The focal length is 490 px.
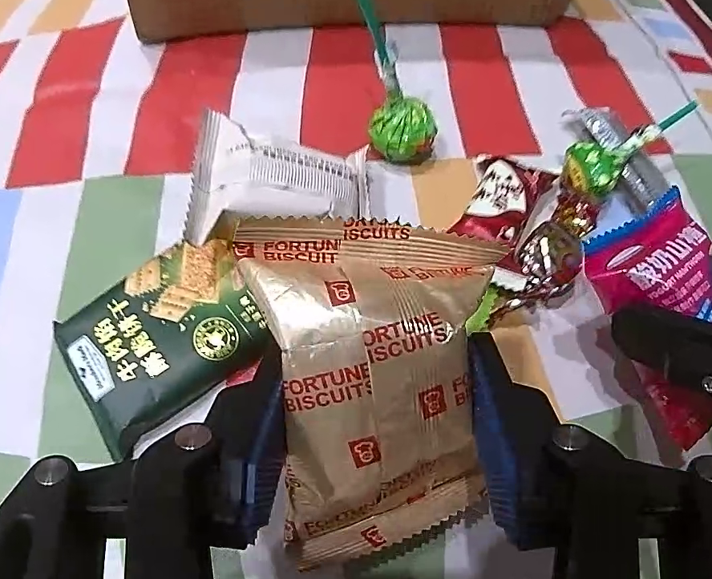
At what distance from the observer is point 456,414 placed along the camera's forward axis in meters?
0.11

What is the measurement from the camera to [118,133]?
0.19m

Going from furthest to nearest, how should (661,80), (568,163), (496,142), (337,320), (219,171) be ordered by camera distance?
(661,80) > (496,142) > (568,163) > (219,171) > (337,320)

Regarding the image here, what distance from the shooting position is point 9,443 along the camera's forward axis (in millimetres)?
132

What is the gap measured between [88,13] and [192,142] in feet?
0.46

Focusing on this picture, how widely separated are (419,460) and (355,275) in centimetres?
4.6

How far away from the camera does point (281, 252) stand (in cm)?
10.4

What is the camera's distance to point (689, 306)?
117mm

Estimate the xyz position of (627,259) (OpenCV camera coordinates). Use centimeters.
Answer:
(7.6, -0.6, 12.4)

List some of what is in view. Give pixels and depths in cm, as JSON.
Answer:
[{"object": "dark green cracker packet", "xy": [163, 325], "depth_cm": 14.4}, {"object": "white wrapped cake", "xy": [267, 181], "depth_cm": 14.3}]

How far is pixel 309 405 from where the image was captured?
0.10 meters

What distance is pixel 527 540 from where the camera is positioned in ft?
0.23

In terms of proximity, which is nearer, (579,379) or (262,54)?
(579,379)

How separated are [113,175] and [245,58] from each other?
85 millimetres

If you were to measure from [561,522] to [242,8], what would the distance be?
233 millimetres

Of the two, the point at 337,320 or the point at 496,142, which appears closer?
the point at 337,320

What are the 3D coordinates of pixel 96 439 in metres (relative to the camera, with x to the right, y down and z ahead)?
(-0.082, 0.050, 0.137)

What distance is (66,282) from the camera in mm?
159
